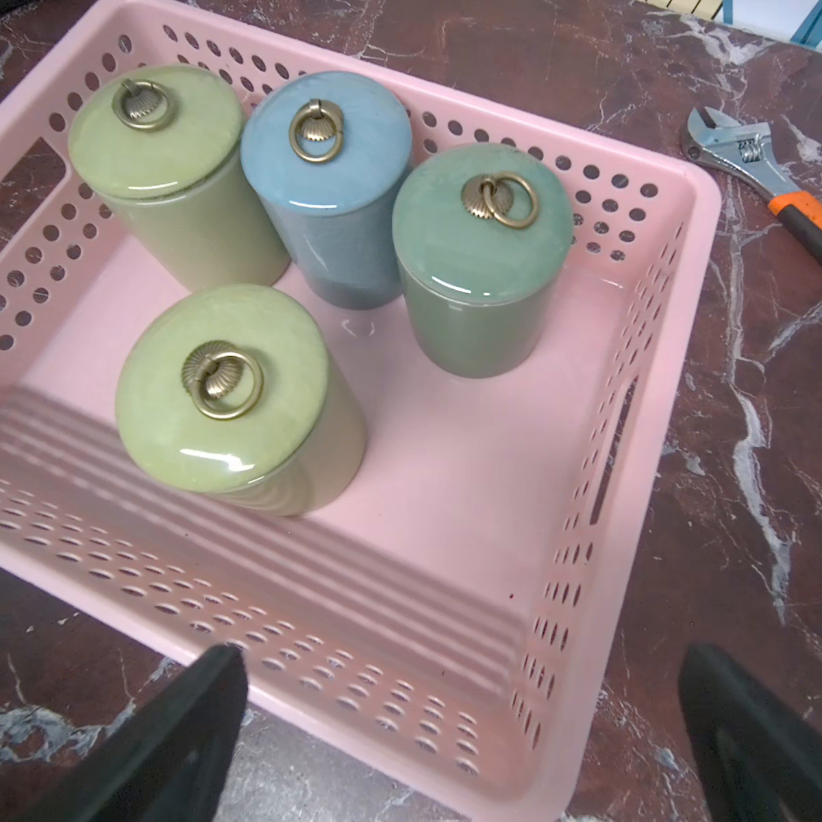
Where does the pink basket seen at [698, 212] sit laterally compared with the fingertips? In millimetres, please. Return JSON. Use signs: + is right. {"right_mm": 105}
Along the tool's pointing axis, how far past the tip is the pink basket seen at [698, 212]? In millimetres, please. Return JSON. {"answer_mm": 160}
